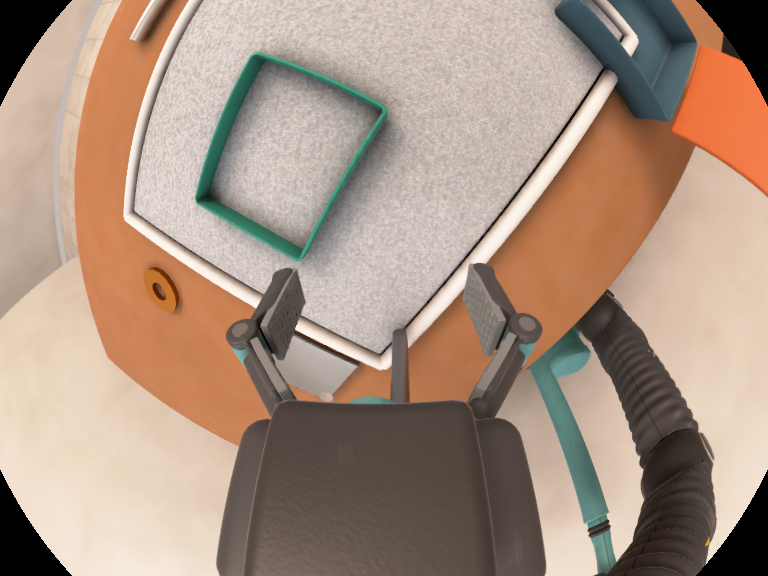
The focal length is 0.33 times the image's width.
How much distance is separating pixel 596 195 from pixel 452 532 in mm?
288

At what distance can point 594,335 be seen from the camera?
426 millimetres

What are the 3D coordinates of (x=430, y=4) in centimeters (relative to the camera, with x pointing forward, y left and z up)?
(10.5, -3.5, 21.6)

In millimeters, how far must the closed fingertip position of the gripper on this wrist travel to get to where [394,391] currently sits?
103

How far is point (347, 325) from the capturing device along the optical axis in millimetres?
262

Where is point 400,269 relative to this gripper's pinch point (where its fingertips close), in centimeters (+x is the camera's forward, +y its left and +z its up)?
(9.0, -1.5, 1.5)

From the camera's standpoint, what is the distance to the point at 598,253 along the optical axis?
21.3 centimetres

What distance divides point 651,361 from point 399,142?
467mm

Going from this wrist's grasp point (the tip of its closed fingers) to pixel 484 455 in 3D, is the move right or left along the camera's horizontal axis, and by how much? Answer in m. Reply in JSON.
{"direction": "right", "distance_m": 0.022}

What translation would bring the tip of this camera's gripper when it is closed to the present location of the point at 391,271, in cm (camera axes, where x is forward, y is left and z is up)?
(9.1, -0.7, 1.3)

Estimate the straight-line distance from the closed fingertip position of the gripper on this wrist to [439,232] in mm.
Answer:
96

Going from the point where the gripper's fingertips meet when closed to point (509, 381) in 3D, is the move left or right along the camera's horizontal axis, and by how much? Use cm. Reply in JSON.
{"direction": "right", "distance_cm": 4.6}

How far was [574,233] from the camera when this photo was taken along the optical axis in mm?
205

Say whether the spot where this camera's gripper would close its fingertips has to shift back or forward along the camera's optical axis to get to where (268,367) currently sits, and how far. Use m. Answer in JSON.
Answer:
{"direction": "back", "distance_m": 0.056}

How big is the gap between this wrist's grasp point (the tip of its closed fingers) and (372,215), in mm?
88

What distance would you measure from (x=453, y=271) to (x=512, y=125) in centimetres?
14.2

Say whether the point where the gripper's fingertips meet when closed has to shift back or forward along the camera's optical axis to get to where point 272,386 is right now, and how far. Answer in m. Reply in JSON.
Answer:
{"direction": "back", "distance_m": 0.062}

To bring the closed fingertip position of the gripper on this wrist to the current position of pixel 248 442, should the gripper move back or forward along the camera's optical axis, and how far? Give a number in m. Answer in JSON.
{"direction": "back", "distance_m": 0.090}

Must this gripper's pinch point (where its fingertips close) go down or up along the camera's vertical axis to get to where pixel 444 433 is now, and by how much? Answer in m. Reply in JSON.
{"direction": "down", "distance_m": 0.021}

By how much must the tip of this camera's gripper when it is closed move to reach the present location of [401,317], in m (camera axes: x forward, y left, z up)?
(0.117, -0.018, -0.031)
